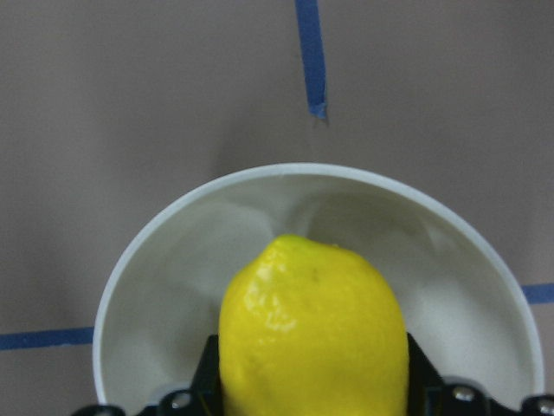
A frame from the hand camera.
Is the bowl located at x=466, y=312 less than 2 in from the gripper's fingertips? no
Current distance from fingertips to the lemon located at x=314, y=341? 5.0 cm
